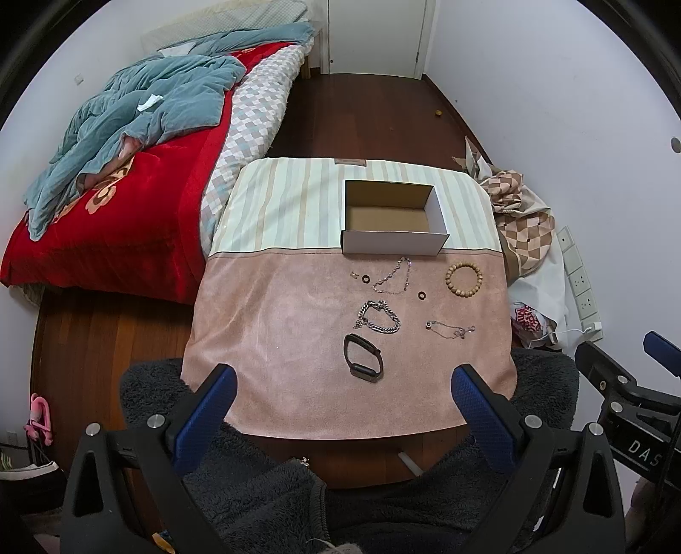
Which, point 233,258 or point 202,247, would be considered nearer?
point 233,258

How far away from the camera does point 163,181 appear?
46.9 centimetres

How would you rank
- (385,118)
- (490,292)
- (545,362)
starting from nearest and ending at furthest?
(545,362) → (490,292) → (385,118)

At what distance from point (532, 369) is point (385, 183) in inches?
17.07

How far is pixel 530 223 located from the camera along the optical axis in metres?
0.76

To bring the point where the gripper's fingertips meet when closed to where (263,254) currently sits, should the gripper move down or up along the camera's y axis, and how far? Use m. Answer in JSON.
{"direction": "up", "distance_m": 0.099}

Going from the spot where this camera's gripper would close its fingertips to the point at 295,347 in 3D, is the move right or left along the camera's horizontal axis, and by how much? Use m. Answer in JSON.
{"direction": "left", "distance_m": 0.073}

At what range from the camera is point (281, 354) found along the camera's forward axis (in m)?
0.39

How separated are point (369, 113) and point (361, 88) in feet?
1.59

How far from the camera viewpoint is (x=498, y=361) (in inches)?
14.99

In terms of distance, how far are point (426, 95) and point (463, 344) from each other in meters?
2.14

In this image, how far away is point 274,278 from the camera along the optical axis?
1.444ft

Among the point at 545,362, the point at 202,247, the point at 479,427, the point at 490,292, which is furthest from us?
the point at 202,247

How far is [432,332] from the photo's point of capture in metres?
0.41

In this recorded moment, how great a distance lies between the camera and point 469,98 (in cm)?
120.3

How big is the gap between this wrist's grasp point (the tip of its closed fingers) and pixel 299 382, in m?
0.27

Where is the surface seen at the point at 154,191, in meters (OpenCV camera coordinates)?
(-0.435, -0.227, 0.457)

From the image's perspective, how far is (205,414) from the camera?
79 mm

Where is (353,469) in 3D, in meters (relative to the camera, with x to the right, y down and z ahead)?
(0.034, 0.574, 0.691)

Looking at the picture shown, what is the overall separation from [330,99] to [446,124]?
84.0cm

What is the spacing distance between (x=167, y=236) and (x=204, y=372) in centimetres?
32.0

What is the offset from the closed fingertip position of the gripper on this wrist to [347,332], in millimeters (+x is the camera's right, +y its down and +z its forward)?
(8, 33, 276)

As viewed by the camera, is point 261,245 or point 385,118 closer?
point 261,245

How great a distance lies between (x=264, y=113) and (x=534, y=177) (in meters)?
1.11

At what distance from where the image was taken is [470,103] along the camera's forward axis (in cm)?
120.6

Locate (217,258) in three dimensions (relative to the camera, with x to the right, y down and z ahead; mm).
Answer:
(-236, -58, 451)

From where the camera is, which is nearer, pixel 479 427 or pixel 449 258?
pixel 479 427
